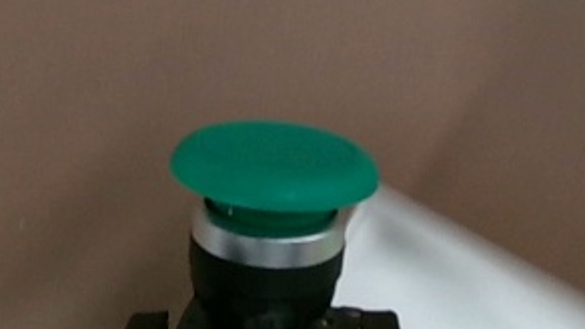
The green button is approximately 3.7cm in width.
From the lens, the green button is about 13.8cm away.
